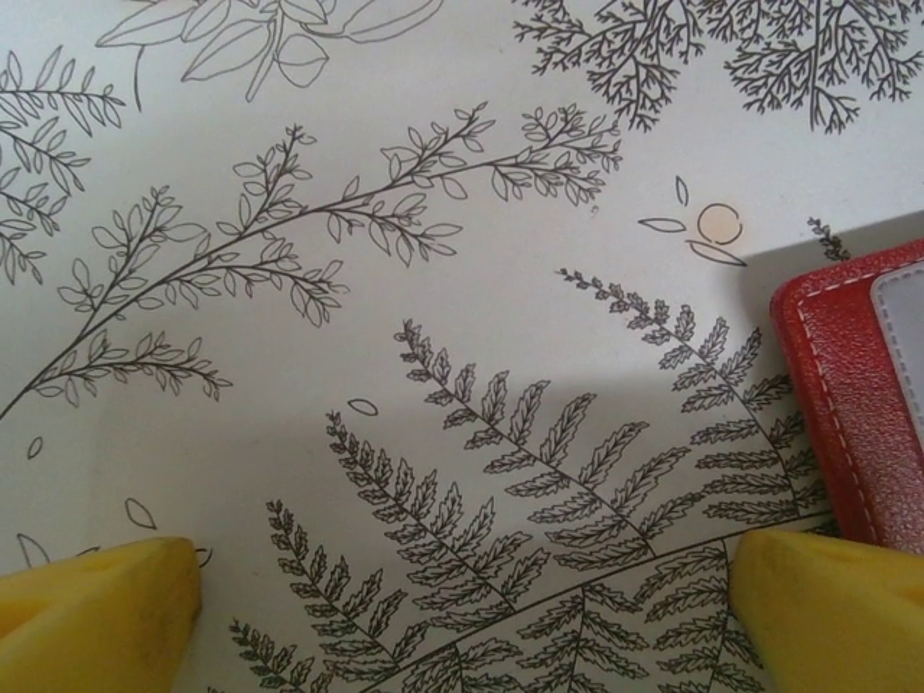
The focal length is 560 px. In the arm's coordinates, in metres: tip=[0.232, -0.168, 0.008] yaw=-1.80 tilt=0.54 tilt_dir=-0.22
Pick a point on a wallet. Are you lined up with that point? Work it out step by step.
Wallet: pixel (848, 321)
Going straight down, the gripper lands at: (477, 553)
Gap right in the image ≈ 0.056 m
Gap up in the image ≈ 0.037 m
Image right, in the arm's axes = (cos(yaw), sin(yaw)) = (cos(-1.80), sin(-1.80)) = (-0.227, -0.974)
Image up, in the arm's axes = (-sin(yaw), cos(yaw)) = (0.974, -0.227)
Move = gap right * image right + gap up * image up = 0.056 * (-0.227, -0.974) + 0.037 * (0.974, -0.227) = (0.023, -0.063) m
Target = tip + move = (0.232, -0.168) + (0.023, -0.063) = (0.255, -0.231) m
Distance to move = sqrt(0.023^2 + (-0.063)^2) = 0.067 m
Lined up (within 0.02 m)? 0.067 >= 0.02, so no
